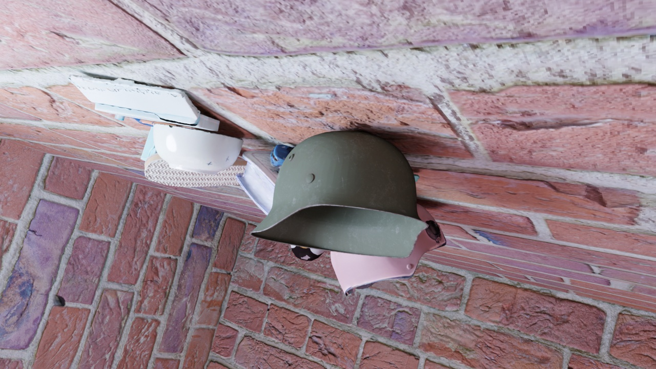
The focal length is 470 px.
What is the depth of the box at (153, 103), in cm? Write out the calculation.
Edges: (69, 76), (217, 130)
Actual span ≈ 24.7 cm
Apparent span = sqrt((217 - 69)^2 + (130 - 76)^2) = 158 px
Depth = focal length * actual span / apparent span = 470 * 24.7 / 158 = 73.5 cm
